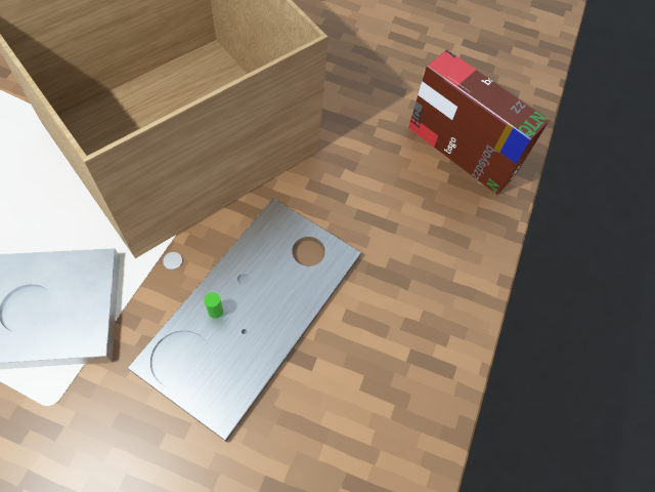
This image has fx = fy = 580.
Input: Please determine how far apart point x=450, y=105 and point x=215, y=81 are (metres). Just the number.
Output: 0.267
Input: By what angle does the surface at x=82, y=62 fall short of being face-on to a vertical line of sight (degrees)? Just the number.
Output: 90
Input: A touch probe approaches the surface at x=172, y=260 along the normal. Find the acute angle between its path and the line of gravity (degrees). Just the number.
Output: 0
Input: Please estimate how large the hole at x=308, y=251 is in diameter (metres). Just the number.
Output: 0.032
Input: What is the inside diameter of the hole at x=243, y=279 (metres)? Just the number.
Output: 0.012
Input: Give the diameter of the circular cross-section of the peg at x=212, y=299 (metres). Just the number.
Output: 0.014
